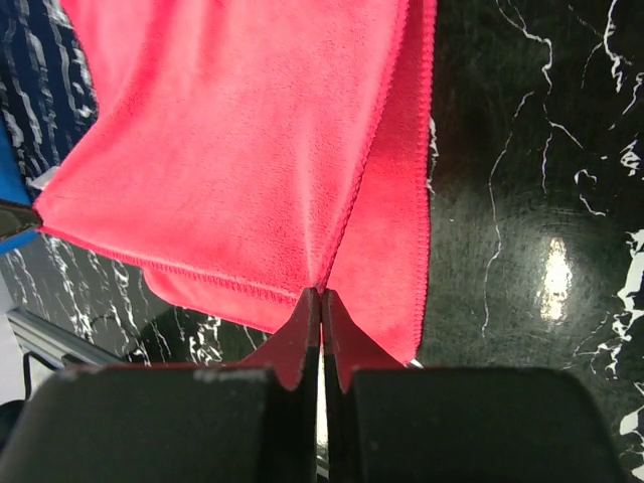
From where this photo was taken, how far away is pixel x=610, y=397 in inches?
7.9
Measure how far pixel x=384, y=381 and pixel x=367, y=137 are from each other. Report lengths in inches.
6.6
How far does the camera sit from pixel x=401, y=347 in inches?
10.0
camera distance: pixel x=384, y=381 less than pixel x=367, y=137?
Yes.
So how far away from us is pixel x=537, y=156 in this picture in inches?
7.1
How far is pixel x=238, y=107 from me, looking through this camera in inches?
9.4
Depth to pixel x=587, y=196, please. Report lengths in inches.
6.9
